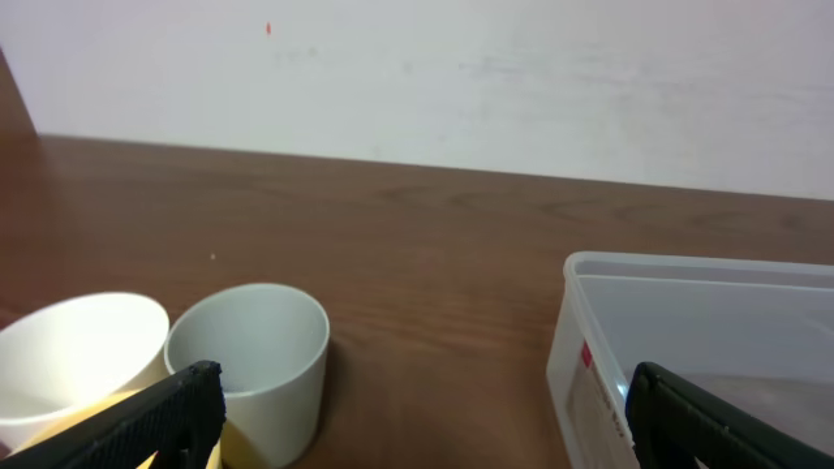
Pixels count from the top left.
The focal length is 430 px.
To back away from the round white plastic cup located at (256, 330), should the gripper move toward the left or right side of the image?

Right

Which side edge of the image is the round white plastic cup located at (256, 330) not close to, left or right?

Right

